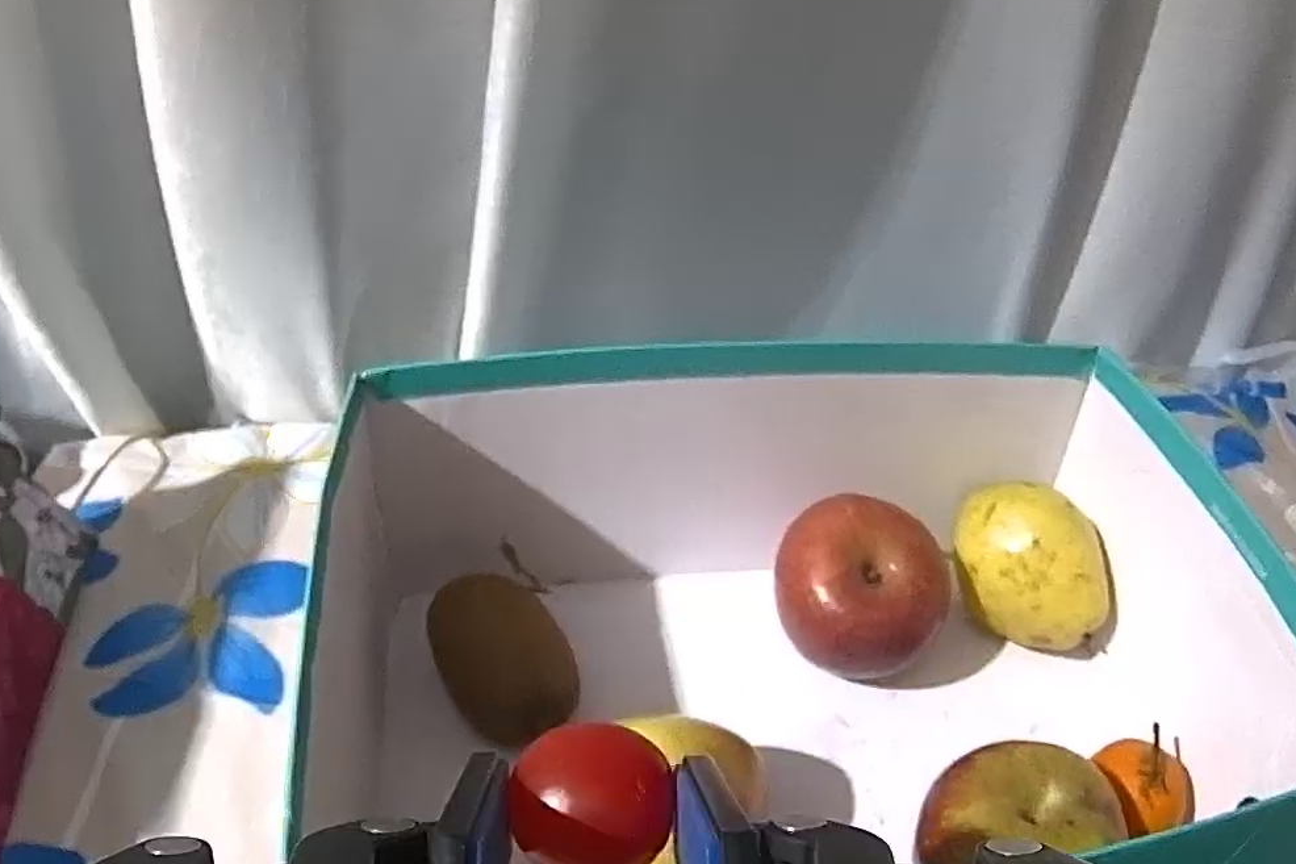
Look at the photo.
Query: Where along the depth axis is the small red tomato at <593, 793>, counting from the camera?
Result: 0.135 m
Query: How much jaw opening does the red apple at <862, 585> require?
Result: 0.065 m
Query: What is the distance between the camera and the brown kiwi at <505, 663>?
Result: 0.329 m
